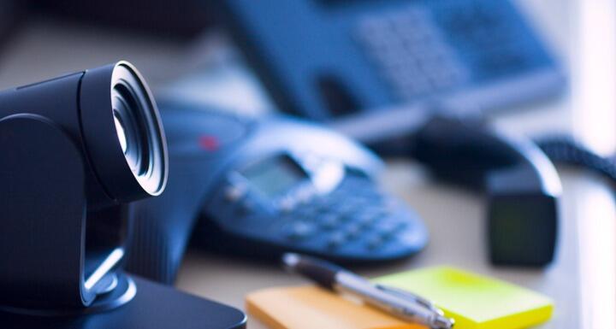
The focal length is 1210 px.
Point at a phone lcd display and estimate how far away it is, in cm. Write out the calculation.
Location: (275, 176)
Opposite edges: (244, 176), (305, 173)
Span in pixels = sqrt((305 - 244)^2 + (176 - 173)^2) = 61 px
True span ≈ 4.8 cm
Depth = focal length * true span / span in pixels = 1210 * 4.8 / 61 = 95.2 cm
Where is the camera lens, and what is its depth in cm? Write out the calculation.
Location: (124, 133)
Opposite edges: (107, 67), (139, 198)
Span in pixels = sqrt((139 - 107)^2 + (198 - 67)^2) = 135 px
True span ≈ 7.7 cm
Depth = focal length * true span / span in pixels = 1210 * 7.7 / 135 = 69.0 cm
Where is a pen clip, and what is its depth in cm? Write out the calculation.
Location: (411, 298)
Opposite edges: (376, 284), (443, 313)
Span in pixels = sqrt((443 - 376)^2 + (313 - 284)^2) = 73 px
True span ≈ 4.5 cm
Depth = focal length * true span / span in pixels = 1210 * 4.5 / 73 = 74.6 cm
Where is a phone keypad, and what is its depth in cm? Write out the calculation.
Location: (348, 220)
Opposite edges: (281, 226), (413, 218)
Span in pixels = sqrt((413 - 281)^2 + (226 - 218)^2) = 132 px
True span ≈ 9.7 cm
Depth = focal length * true span / span in pixels = 1210 * 9.7 / 132 = 88.9 cm
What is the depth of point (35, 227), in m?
0.680
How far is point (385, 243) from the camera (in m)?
0.869
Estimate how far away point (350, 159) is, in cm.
101.6
